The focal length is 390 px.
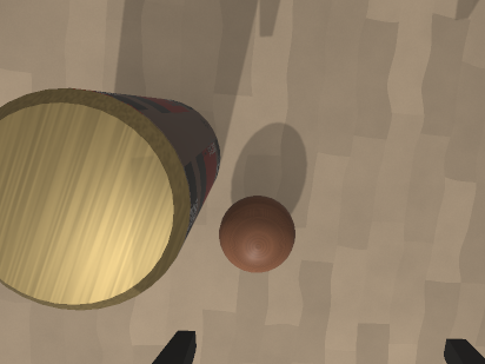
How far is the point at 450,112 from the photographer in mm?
223

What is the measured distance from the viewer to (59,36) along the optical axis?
222 mm

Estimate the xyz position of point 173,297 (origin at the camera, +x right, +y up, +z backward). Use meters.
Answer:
(-0.042, -0.072, -0.249)

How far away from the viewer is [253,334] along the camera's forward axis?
0.253m

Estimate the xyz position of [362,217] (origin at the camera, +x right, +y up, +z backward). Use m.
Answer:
(0.076, -0.022, -0.237)

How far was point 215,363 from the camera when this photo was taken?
25.7 cm

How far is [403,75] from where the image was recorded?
0.722 ft

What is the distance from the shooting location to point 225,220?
0.209 m

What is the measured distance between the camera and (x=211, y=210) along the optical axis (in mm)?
238

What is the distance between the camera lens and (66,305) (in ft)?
0.392

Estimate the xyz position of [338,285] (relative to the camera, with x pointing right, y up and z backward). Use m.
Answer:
(0.063, -0.067, -0.246)

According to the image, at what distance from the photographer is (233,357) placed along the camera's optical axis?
0.256m

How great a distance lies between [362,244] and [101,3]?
20.8 cm
